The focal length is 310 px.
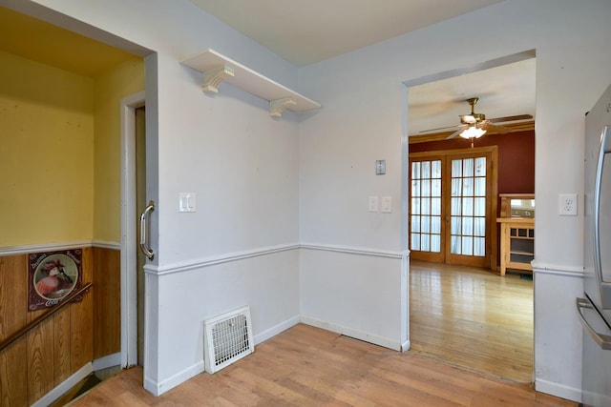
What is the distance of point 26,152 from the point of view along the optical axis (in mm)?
2494

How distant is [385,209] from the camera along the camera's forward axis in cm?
251

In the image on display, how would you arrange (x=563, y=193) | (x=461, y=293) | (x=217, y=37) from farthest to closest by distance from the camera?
1. (x=461, y=293)
2. (x=217, y=37)
3. (x=563, y=193)

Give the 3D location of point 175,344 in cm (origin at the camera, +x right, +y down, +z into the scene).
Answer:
(-84, 91, 197)

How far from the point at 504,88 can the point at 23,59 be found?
15.4ft

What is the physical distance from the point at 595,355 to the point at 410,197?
16.7 ft

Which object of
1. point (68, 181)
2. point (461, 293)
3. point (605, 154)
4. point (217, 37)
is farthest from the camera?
point (461, 293)

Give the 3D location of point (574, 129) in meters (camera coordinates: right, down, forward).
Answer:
(1.59, -0.44, 1.82)

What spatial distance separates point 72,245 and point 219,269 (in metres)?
1.49

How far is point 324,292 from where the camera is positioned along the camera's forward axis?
2861 mm

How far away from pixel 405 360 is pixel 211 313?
58.0 inches

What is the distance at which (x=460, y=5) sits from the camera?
2.03m

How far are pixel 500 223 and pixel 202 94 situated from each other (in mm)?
5159

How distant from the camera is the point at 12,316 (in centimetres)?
237

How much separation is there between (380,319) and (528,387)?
39.7 inches

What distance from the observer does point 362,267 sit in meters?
2.64

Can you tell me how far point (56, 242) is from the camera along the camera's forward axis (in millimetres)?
2629

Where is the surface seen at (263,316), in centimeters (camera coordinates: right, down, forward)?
(-36, 97, 262)

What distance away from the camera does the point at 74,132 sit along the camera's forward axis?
2.76 m

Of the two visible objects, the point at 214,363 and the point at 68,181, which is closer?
the point at 214,363

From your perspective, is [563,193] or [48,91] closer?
[563,193]

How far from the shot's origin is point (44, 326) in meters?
2.51
